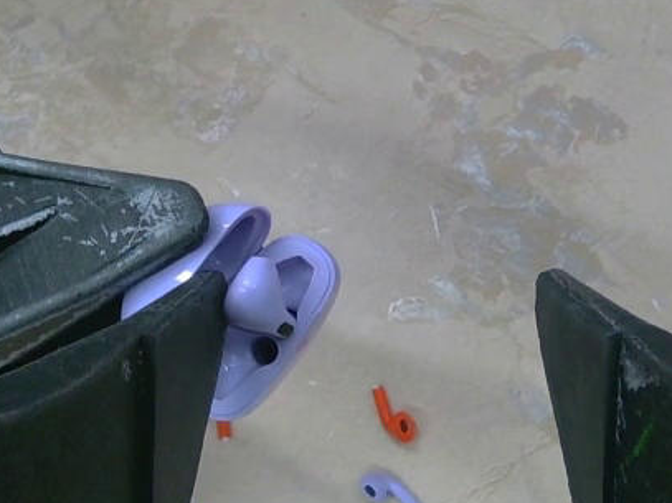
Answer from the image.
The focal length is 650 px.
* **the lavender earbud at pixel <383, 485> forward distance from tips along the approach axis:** 14 millimeters
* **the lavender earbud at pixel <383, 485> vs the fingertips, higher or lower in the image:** lower
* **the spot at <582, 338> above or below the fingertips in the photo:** below
